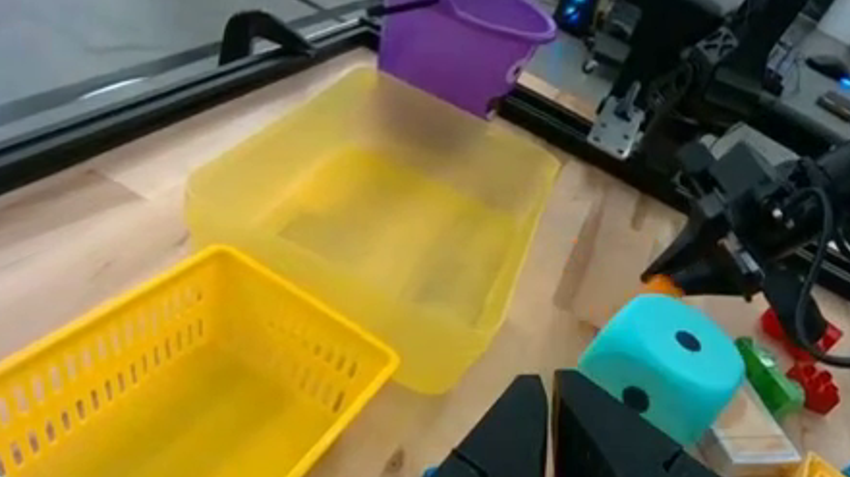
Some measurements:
- Is the right half of the image free of the yellow basket at (157,420)?
a. yes
b. no
- a
- For a person standing where the camera is and facing the same way, which hand, right or left, is farther from the yellow basket at (157,420)?
a. left
b. right
- b
